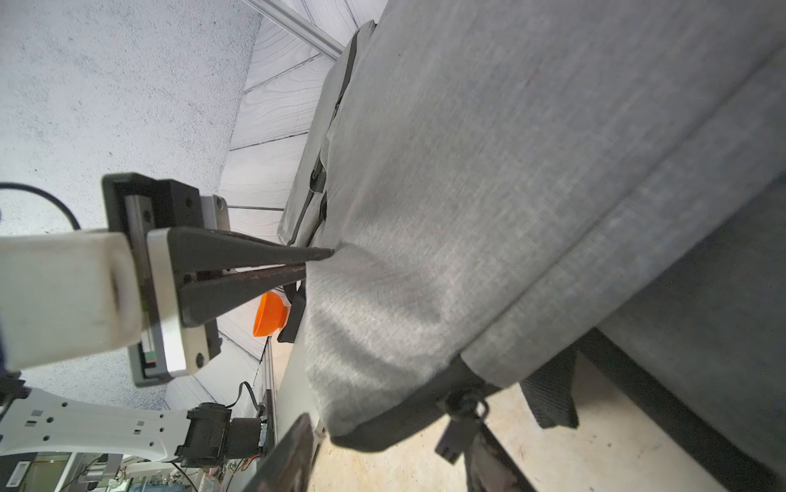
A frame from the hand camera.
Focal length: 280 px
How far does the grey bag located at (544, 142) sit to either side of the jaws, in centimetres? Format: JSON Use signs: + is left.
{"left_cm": -4.1}
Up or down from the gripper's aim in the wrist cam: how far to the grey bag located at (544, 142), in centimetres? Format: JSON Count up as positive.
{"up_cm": 8.0}
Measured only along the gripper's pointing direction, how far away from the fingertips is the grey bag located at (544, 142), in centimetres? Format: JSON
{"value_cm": 1.6}
